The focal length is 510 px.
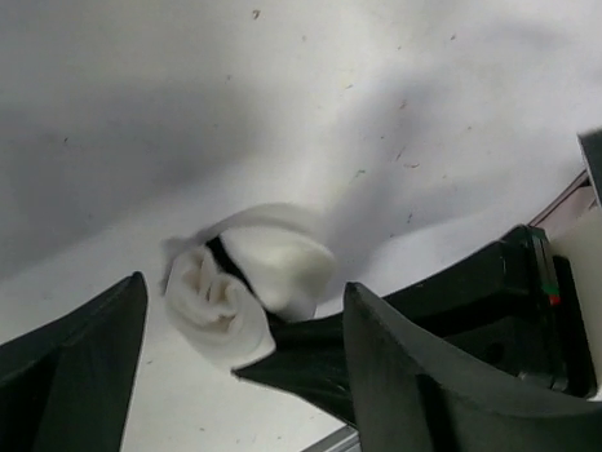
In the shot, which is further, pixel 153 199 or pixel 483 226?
pixel 483 226

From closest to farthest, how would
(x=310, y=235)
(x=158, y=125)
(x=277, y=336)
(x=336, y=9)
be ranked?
(x=158, y=125)
(x=336, y=9)
(x=277, y=336)
(x=310, y=235)

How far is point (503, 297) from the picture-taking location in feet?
0.569

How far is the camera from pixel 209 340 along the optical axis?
0.639 feet

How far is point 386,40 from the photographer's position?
222 mm

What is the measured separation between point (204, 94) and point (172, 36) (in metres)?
0.023

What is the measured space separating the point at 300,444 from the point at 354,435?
2.69 inches

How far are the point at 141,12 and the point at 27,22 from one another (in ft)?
0.106

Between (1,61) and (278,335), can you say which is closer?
(1,61)

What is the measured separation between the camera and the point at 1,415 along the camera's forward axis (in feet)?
0.215

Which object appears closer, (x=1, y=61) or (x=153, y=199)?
(x=1, y=61)

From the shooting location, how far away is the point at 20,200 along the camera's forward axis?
0.474ft

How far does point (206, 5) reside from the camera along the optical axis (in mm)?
158

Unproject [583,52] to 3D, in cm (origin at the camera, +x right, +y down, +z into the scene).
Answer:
(19.6, -12.1, 36.5)

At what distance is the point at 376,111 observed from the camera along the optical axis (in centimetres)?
24.0

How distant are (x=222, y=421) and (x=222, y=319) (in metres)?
0.106

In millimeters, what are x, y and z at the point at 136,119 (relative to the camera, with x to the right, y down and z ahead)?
(-53, -34, 158)

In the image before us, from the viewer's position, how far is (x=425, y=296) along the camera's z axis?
0.641ft

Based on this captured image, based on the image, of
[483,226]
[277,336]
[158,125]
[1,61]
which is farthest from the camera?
[483,226]

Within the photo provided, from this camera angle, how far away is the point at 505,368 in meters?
0.158

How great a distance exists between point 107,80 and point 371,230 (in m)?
0.175

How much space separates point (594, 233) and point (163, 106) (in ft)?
0.489

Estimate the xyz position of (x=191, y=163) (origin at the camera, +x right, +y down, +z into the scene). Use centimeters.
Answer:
(-4.0, -2.3, 18.1)
